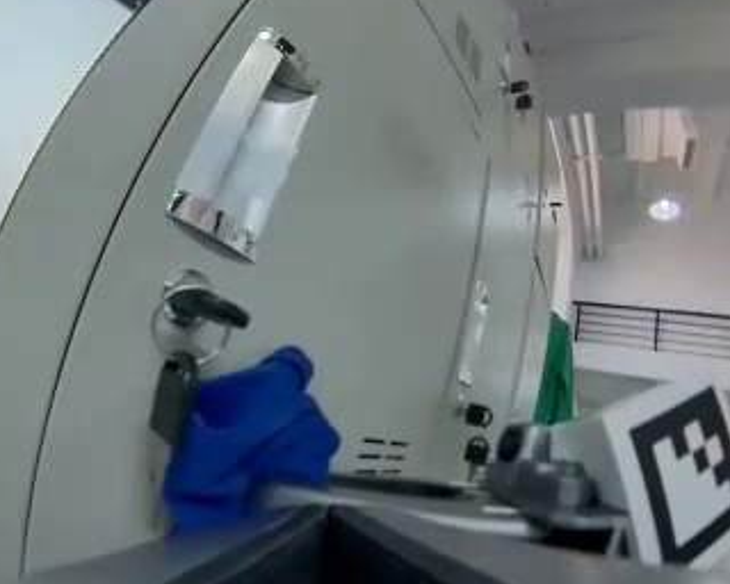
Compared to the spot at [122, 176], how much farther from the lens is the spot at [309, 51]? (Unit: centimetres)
6.8 cm
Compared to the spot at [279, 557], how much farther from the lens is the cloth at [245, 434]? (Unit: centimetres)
4.3 cm
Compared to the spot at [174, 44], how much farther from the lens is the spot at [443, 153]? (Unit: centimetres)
18.5 cm
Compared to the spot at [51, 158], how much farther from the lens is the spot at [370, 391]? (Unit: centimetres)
13.7 cm
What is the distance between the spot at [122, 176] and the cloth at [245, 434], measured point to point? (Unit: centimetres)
10.1 cm
